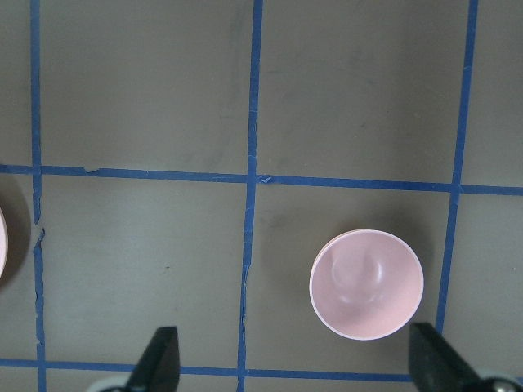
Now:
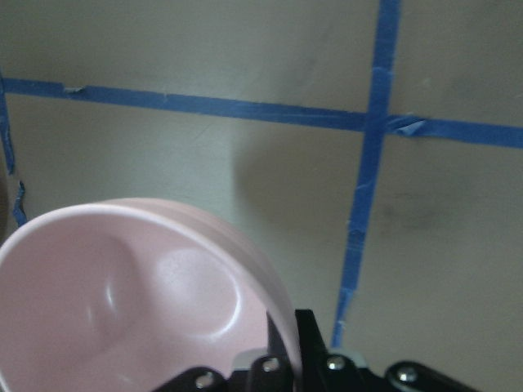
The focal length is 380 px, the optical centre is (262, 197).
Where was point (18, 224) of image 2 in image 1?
[35, 257]
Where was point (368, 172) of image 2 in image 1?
[250, 202]
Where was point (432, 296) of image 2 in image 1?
[288, 260]
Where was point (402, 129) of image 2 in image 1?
[263, 181]
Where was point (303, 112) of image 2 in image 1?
[218, 176]
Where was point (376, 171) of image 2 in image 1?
[254, 200]
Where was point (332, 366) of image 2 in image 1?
on the gripper
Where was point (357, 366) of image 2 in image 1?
on the gripper
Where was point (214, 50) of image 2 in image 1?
[174, 149]
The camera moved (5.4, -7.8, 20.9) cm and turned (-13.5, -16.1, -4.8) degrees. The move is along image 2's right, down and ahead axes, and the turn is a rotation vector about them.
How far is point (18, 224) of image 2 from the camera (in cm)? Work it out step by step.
Same point in image 1: (35, 257)
Lens distortion: small
With the camera's turn undone = (35, 257) rotated by (13.5, 16.1, 4.8) degrees = (163, 152)
Parallax in x = 163 - 18 = 145 px
Pixels from centre = 163 - 262 = -99 px
Depth = (focal length * move right - pixels from centre * move ahead) / parallax = (380 * 5.4 - (-99) * 20.9) / 145 = (2052 - (-2069.1)) / 145 = 4121.1 / 145 = 28.4 cm
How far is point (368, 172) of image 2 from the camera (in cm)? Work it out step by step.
Same point in image 1: (250, 202)
Lens distortion: small
With the camera's turn undone = (250, 202) rotated by (13.5, 16.1, 4.8) degrees = (364, 113)
Parallax in y = 113 - 172 = -59 px
Pixels from centre = 113 - 197 = -84 px
Depth = (focal length * move down - pixels from centre * move ahead) / parallax = (380 * (-7.8) - (-84) * 20.9) / (-59) = (-2964 - (-1755.6)) / (-59) = -1208.4 / (-59) = 20.5 cm
